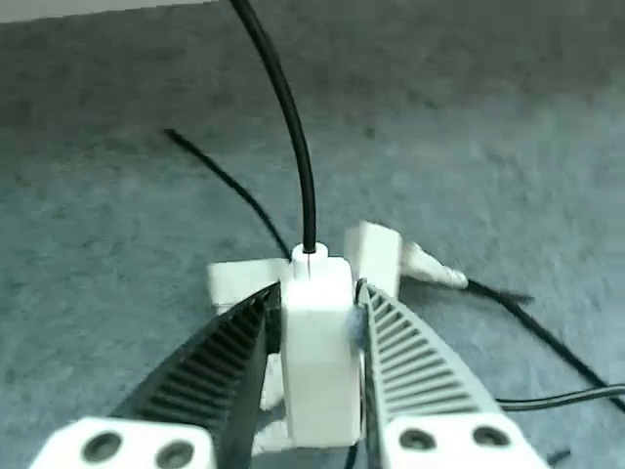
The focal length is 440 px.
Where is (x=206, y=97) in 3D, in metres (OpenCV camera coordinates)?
(-0.064, -0.084, 0.269)

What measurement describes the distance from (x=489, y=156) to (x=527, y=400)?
0.146m

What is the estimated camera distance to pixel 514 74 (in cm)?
30.3

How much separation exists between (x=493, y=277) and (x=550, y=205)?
6.4 cm

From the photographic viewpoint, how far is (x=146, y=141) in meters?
0.256

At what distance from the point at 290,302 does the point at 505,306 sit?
17.8 centimetres

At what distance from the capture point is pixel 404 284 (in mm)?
252

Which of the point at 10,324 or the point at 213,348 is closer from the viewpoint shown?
the point at 213,348

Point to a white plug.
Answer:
(317, 362)

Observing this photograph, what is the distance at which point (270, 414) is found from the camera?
219 millimetres

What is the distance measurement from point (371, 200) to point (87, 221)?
159 mm

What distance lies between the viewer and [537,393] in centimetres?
24.5

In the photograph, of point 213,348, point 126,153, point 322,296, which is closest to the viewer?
point 213,348

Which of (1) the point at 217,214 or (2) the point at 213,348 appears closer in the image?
(2) the point at 213,348

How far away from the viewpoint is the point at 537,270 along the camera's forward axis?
26.6 centimetres

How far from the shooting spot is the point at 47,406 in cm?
20.9

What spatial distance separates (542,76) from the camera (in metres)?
0.305

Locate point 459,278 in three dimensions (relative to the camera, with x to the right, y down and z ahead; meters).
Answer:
(0.082, 0.025, 0.246)
